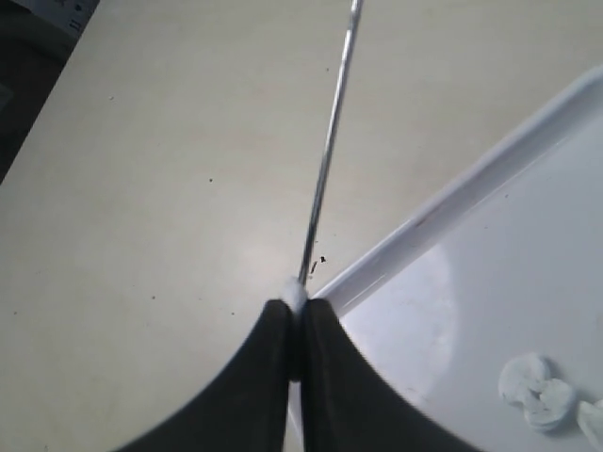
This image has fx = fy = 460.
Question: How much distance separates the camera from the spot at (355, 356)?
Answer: Around 88mm

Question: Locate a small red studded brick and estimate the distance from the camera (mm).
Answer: I don't see any small red studded brick in this image.

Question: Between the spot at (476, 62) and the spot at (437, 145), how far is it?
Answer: Around 57mm

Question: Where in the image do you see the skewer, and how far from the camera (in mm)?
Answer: (331, 141), 327mm

